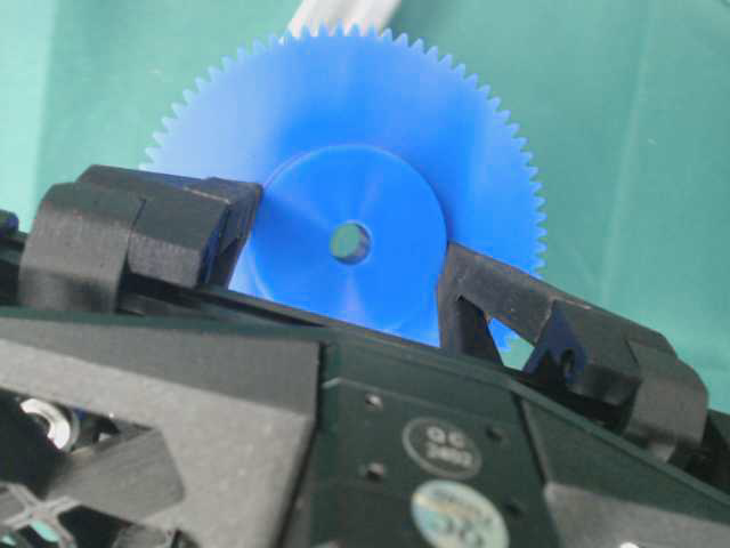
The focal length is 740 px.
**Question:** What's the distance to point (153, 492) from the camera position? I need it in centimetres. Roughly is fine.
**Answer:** 9 centimetres from the camera.

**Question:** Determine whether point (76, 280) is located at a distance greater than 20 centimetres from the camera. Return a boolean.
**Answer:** False

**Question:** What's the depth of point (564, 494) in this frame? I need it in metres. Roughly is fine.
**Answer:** Its depth is about 0.09 metres.

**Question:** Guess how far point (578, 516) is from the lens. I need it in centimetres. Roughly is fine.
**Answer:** Maybe 9 centimetres.

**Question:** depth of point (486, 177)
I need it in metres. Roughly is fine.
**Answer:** Somewhere near 0.18 metres.

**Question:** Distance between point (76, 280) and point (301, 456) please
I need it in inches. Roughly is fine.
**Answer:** The distance is about 2 inches.

